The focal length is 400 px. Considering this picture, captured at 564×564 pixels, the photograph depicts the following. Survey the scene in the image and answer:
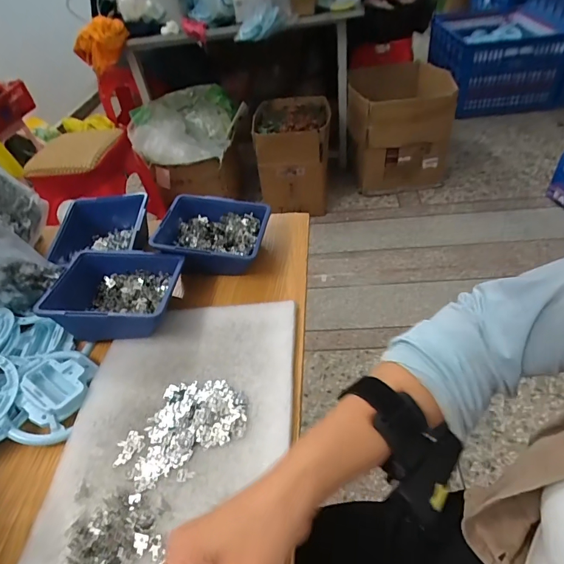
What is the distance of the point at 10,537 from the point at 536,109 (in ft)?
8.990

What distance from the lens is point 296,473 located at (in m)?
0.256

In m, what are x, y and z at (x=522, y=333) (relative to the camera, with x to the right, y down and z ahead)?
(0.164, 0.035, 0.273)

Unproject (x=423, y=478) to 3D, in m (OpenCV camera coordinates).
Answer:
(0.105, 0.145, 0.295)

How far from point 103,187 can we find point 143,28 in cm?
69.2

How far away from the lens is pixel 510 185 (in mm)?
1762

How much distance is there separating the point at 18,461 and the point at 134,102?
213.6 cm

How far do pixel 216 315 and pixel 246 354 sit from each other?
7.2cm

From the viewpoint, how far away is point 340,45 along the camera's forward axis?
4.374 ft

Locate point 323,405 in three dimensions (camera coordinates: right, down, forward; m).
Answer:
(0.120, 0.354, 1.151)

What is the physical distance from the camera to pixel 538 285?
26.8 centimetres

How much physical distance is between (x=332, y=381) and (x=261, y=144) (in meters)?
0.915

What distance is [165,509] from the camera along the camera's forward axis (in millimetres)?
327

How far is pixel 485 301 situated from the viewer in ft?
1.021

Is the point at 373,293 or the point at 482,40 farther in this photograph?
the point at 482,40

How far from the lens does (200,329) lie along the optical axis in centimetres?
46.8

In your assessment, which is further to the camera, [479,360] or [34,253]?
[34,253]

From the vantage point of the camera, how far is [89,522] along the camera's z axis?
0.326m

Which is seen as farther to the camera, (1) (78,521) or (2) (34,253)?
(2) (34,253)

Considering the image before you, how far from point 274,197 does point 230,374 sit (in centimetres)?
133.8

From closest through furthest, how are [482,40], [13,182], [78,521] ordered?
1. [78,521]
2. [13,182]
3. [482,40]

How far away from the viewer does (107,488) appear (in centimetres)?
34.6

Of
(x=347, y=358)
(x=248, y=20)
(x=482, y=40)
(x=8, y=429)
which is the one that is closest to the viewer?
(x=8, y=429)
